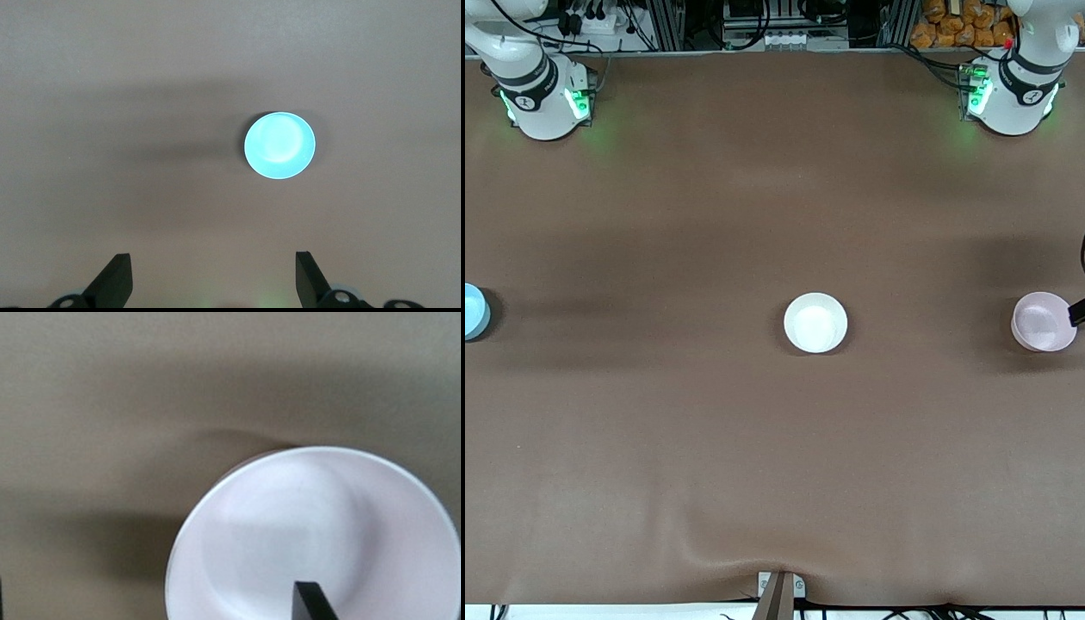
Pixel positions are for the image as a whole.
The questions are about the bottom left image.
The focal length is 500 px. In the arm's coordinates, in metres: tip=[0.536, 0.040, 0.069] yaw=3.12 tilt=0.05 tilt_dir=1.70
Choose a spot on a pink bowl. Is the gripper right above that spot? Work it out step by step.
Pink bowl: at (317, 570)
Spot straight below the gripper: (156, 528)
Offset right in the picture ≈ 0.079 m
Offset up in the picture ≈ -0.022 m
Picture right, in the arm's axes = (cos(yaw), sin(yaw)) = (cos(3.12), sin(3.12)) = (-1.000, 0.022)
Picture up, in the arm's axes = (-sin(yaw), cos(yaw)) = (-0.022, -1.000)
Move = offset right · picture right + offset up · picture up = 0.079 · (-1.000, 0.022) + (-0.022) · (-0.022, -1.000) = (-0.079, 0.024) m
New position = tip + move = (0.536, 0.040) + (-0.079, 0.024) = (0.457, 0.064) m
Length of the move = √((-0.079)² + 0.024²) = 0.083 m
Lined up (within 0.02 m)? 0.083 ≥ 0.02, so no
